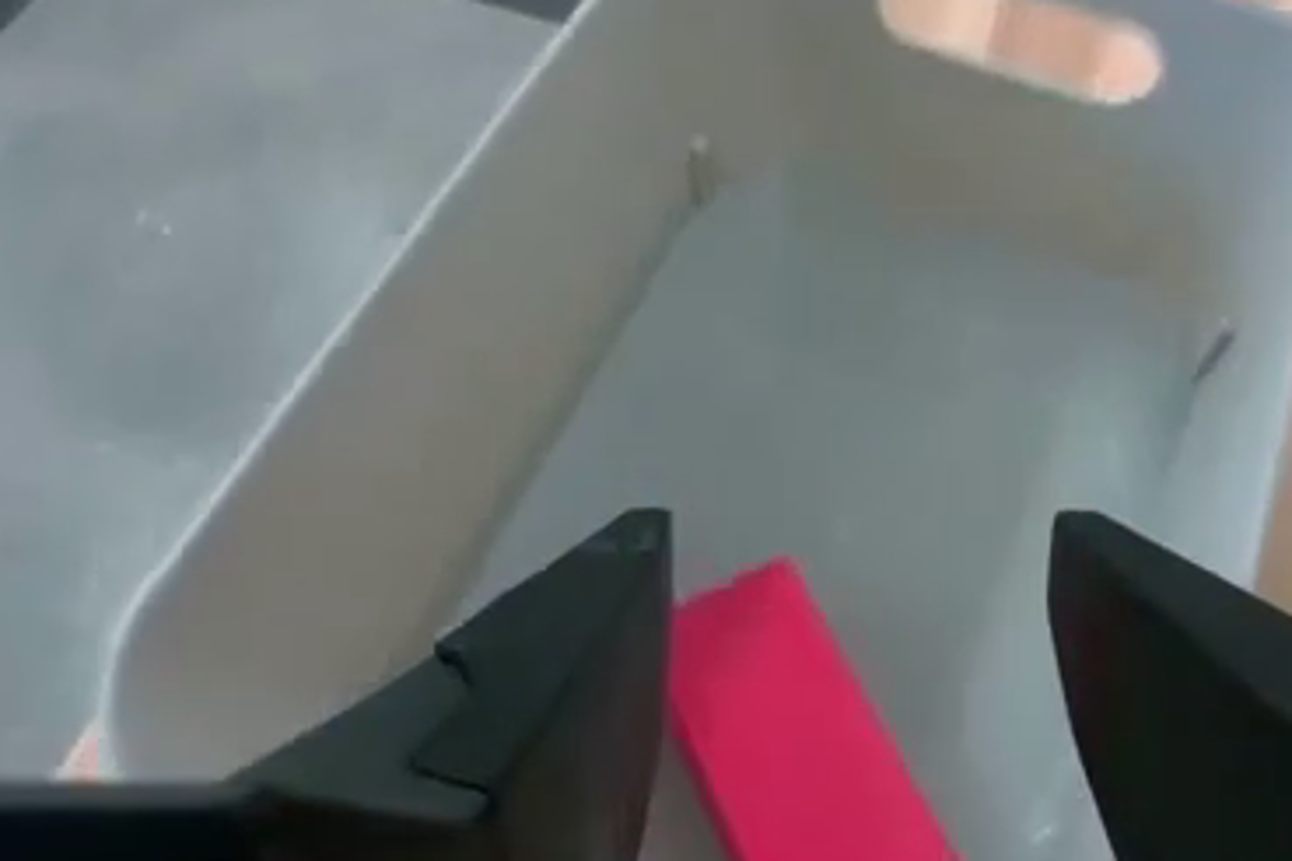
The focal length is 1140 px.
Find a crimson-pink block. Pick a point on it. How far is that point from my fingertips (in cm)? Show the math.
Where the fingertips would meet: pixel (884, 569), depth ≈ 11.0 cm
Crimson-pink block: pixel (807, 768), depth ≈ 17.9 cm
Ahead = object depth - fingertip depth = 17.9 - 11.0 = 6.9 cm
Right of the fingertips ≈ -0.6 cm
Down from the fingertips ≈ 4.4 cm
Total distance = sqrt(ahead^2 + right^2 + down^2) = sqrt(6.9^2 + (-0.6)^2 + 4.4^2) = 8.2 cm
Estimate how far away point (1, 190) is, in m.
1.349
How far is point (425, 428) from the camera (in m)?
0.192
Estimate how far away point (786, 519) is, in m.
0.232
